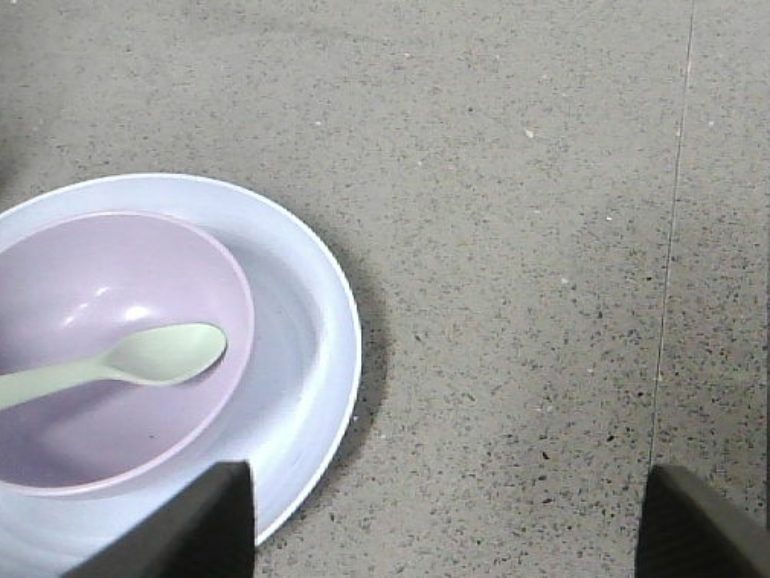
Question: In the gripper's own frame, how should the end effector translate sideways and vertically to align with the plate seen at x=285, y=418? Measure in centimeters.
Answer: left: 8 cm, then down: 9 cm

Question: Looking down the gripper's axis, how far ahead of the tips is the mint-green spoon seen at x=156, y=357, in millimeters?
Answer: around 220 mm

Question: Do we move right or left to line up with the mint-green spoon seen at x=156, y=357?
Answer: left

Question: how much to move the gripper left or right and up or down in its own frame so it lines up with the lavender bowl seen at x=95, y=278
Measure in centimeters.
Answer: left: 17 cm, then down: 4 cm

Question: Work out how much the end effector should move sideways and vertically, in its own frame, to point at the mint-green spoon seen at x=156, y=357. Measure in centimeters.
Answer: left: 14 cm, then down: 7 cm

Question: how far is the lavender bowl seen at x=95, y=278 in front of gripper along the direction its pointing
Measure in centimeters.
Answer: around 25 cm

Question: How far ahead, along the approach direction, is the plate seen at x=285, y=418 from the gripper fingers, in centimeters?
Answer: around 21 cm

